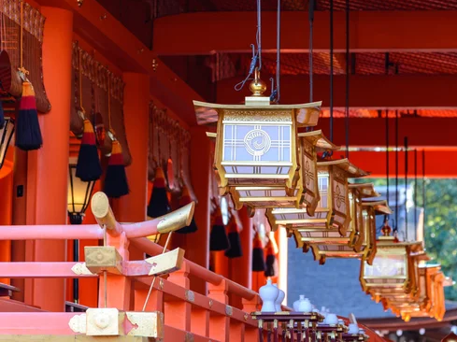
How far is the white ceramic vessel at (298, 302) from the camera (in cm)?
1213.4
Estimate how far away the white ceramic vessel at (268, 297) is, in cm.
1161.4
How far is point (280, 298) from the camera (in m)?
11.818
